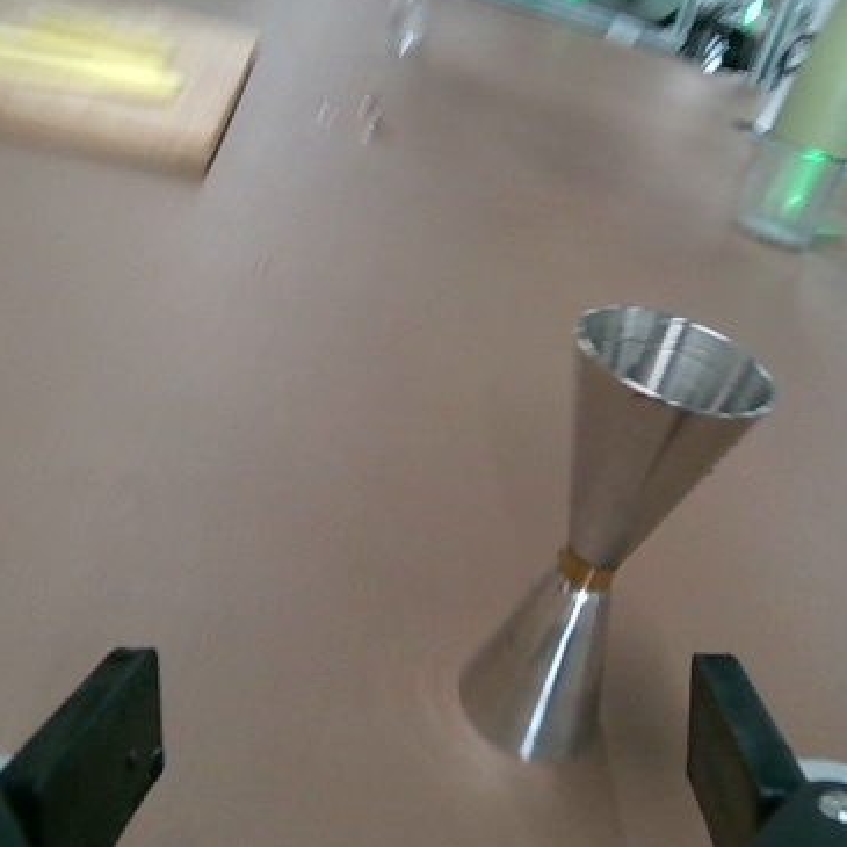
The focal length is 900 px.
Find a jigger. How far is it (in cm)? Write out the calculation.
Pixel: (697, 374)
Endpoints: (541, 760), (689, 320)
Size in pixels = sqrt((689 - 541)^2 + (760 - 320)^2) = 464 px
Real size ≈ 12.4 cm
Distance from the camera = focal length * real size / size in pixels = 900 * 12.4 / 464 = 24.1 cm
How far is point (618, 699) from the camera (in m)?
0.264
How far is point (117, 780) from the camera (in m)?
0.133
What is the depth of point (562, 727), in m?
0.246
